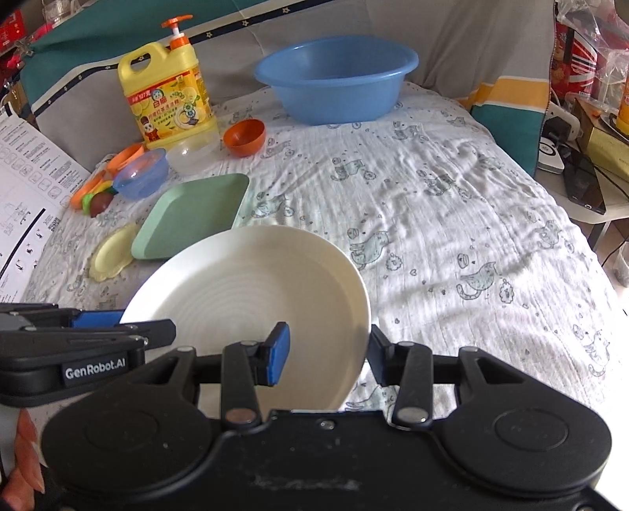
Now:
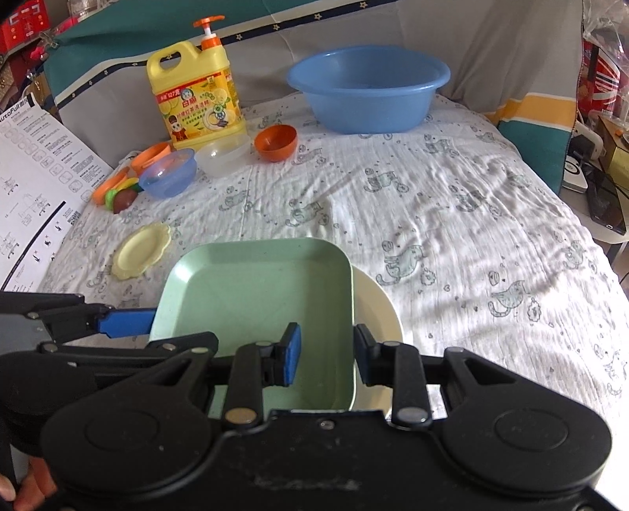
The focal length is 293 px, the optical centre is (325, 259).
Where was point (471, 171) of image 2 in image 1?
[440, 155]
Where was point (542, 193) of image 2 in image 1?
[515, 175]
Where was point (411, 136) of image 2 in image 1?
[380, 124]
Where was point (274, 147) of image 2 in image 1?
[243, 142]
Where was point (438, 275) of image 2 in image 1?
[405, 260]
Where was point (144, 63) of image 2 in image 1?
[116, 66]
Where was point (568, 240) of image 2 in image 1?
[542, 220]
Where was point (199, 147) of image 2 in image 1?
[170, 147]
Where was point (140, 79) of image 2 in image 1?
[112, 82]
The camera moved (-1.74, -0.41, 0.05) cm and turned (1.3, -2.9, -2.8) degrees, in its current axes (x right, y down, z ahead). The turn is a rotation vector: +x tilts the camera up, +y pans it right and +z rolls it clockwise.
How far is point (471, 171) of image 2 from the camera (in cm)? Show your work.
Same point in image 1: (440, 155)
Lens distortion: too large to triangulate
Estimated depth ≈ 33.6 cm
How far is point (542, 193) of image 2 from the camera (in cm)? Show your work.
Same point in image 1: (515, 175)
Lens distortion: too large to triangulate
Estimated depth ≈ 29.3 cm
